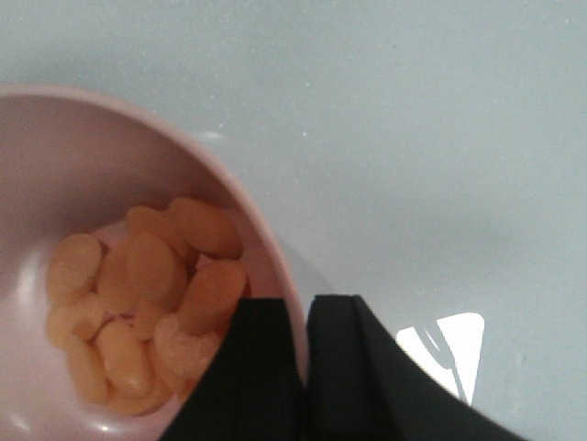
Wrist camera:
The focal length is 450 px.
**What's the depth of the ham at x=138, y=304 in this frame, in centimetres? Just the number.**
14.4

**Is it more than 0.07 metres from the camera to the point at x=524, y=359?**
Yes

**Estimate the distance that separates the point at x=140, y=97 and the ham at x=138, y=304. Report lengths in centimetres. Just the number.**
7.2

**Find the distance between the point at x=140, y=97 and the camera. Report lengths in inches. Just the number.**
6.4

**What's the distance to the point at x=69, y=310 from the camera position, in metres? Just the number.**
0.149

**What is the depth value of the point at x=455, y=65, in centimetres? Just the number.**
15.0

